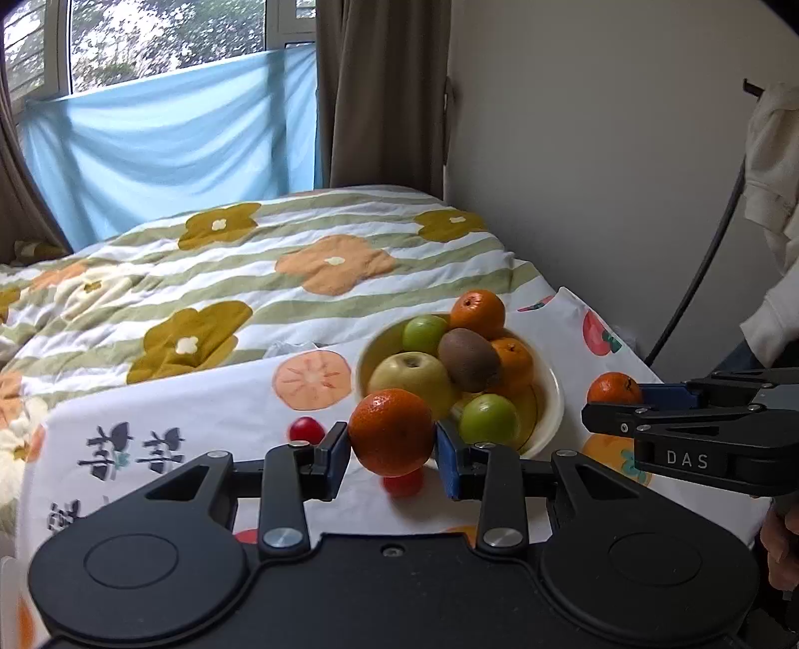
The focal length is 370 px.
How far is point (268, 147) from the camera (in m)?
1.33
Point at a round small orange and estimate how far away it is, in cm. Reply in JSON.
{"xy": [389, 429], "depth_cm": 13.6}
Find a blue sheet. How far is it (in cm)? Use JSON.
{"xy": [123, 156], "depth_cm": 105.8}
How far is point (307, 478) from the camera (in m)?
0.10
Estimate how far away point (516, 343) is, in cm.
34.7
